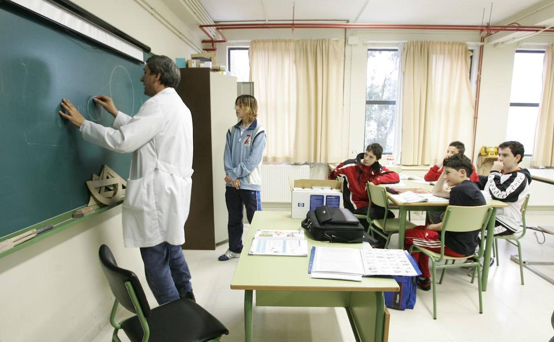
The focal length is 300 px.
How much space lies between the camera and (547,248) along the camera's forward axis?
3.44m

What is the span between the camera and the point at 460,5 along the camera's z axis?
3.80 metres

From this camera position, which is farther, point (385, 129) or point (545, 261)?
point (385, 129)

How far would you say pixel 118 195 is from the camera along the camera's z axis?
196 centimetres

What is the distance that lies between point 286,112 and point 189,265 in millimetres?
2750

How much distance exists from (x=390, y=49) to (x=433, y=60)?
67 cm

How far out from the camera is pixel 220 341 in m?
1.89

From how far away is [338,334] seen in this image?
1961 millimetres

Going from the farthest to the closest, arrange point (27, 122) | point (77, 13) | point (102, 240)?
point (102, 240) → point (77, 13) → point (27, 122)

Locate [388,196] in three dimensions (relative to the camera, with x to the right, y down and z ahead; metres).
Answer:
(1.00, 0.23, 2.66)

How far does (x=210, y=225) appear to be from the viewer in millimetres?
3207

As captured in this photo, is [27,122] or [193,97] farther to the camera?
[193,97]

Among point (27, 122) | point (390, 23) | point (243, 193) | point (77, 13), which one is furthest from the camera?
point (390, 23)

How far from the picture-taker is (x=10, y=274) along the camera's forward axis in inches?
49.2

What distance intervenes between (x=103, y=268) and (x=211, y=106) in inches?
84.9

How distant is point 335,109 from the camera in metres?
4.65

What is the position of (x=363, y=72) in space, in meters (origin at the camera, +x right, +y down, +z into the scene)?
(1.37, -1.56, 4.67)

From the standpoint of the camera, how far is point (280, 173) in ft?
15.6

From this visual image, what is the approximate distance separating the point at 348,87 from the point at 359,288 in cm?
403

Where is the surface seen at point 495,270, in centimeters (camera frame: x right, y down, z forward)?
(212, 97, 287)

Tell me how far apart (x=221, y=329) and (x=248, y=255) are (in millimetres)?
335

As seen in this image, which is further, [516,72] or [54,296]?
[516,72]

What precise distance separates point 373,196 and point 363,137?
7.09ft
